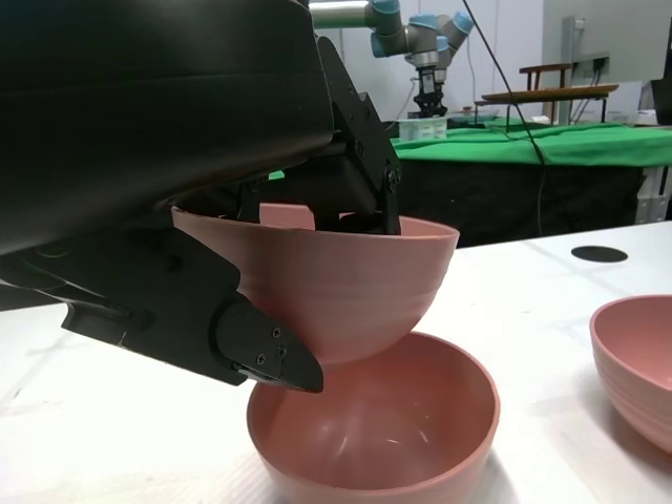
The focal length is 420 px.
Looking through the camera, the spot at pixel <236, 481> is about 23.1 centimetres away.
The held bowl located at <337, 282> is at a depth of 13.0 centimetres.
The camera is separated from the spot at pixel <335, 438> by 24.2 centimetres.
Taking depth into account, the spot at pixel <335, 438> and the held bowl located at <337, 282> are 15.0 centimetres apart.
